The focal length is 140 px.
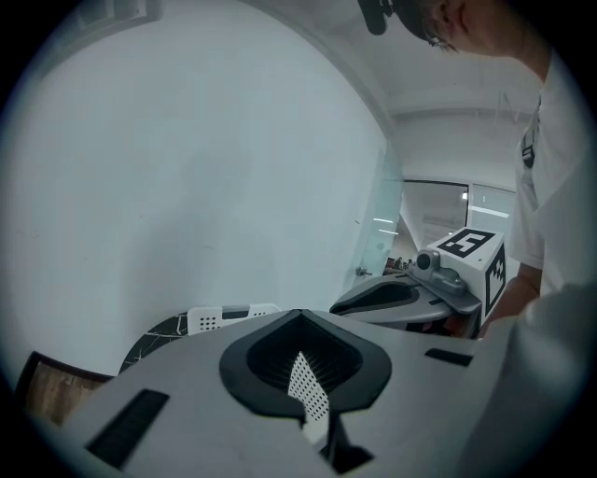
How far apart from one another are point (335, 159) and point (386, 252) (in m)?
1.224

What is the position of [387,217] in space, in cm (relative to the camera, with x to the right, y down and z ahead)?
(99.3, -25.0, 140.7)

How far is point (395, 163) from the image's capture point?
139.4 cm

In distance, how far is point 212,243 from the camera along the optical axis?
527mm

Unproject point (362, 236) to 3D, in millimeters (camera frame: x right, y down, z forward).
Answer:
(584, -33, 1222)

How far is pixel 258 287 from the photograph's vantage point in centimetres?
69.9

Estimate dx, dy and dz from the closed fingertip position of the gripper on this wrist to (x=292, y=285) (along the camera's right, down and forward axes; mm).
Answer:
(-46, 223, 728)

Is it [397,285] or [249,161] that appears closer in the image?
[397,285]

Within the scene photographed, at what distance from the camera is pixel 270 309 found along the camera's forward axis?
0.404m

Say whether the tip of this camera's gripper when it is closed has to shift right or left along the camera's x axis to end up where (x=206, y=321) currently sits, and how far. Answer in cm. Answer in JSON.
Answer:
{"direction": "left", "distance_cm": 23.7}

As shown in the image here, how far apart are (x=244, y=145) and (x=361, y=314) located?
0.682 m

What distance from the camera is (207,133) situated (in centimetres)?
41.0

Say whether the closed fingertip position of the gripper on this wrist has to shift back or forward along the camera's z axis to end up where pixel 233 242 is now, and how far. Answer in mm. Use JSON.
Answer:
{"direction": "forward", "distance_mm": 472}

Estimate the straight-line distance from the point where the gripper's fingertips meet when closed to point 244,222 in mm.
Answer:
560

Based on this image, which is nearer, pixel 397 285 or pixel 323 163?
pixel 397 285

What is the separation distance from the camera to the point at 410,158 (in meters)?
1.492

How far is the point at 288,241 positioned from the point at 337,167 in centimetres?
59.7

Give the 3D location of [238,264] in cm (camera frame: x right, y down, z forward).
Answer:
(-27.7, 11.2, 61.2)

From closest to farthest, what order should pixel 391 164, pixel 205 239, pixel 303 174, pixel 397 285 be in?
pixel 397 285
pixel 205 239
pixel 303 174
pixel 391 164

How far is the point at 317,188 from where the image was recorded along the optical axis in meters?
0.803

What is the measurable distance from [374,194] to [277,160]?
1.038 meters

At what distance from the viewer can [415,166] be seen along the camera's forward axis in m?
1.443

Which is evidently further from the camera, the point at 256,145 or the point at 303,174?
the point at 303,174

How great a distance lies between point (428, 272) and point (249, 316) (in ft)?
1.370

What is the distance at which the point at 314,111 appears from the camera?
2.177 feet

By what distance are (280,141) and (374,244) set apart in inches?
47.10

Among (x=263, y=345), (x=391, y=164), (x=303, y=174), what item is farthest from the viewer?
(x=391, y=164)
